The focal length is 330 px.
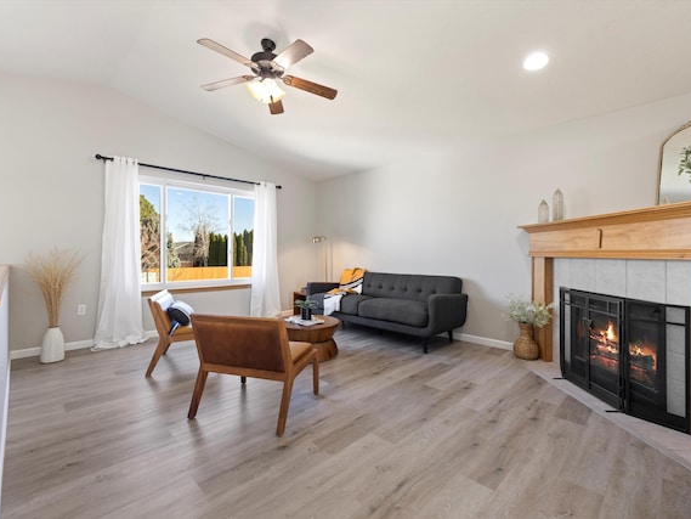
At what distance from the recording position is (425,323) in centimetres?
376

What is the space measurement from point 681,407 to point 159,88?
5.54 m

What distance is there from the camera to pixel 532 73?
2743 mm

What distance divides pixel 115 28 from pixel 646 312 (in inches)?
194

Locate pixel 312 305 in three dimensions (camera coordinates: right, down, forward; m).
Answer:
(-0.34, 0.47, 3.36)

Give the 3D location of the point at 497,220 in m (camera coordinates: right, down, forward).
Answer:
(1.81, -0.46, 4.01)

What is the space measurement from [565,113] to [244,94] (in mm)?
3356

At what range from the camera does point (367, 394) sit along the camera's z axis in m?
2.66

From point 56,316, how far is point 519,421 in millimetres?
4540

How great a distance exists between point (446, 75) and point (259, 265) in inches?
149

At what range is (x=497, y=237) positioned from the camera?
4.01 m

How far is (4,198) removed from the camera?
11.0ft

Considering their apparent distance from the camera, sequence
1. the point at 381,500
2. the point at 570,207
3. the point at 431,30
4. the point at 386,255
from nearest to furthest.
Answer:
the point at 381,500 < the point at 431,30 < the point at 570,207 < the point at 386,255

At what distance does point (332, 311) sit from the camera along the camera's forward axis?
4722 millimetres

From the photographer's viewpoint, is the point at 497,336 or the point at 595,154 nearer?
the point at 595,154

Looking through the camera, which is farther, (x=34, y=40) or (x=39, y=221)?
(x=39, y=221)

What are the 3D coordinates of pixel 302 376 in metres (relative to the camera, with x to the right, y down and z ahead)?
(-0.40, 1.08, 3.02)

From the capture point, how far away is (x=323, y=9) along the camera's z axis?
7.73 feet

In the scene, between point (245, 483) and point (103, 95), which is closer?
point (245, 483)

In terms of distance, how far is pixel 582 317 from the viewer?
2976mm

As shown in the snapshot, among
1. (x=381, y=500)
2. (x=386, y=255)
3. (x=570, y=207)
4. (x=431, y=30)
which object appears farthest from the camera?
(x=386, y=255)

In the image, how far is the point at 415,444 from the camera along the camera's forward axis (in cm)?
199

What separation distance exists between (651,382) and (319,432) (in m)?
2.30
